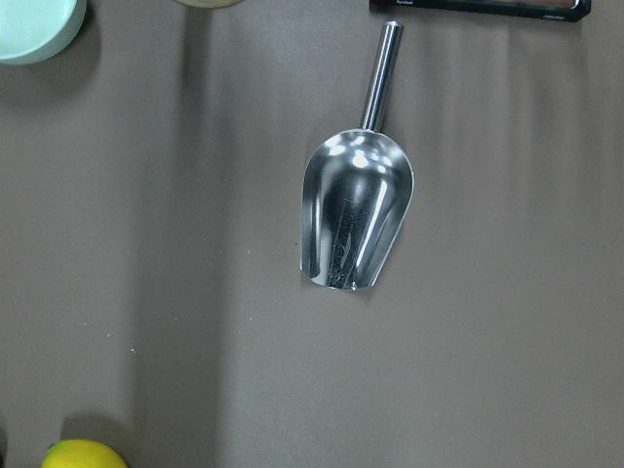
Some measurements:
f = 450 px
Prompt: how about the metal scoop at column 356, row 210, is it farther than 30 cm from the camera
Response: Yes.

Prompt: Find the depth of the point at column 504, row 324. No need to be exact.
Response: 44 cm.

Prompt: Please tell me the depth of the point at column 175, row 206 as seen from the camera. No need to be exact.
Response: 43 cm.

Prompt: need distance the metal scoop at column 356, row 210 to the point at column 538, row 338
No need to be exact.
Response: 22 cm.

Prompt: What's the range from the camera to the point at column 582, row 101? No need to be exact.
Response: 45 cm.

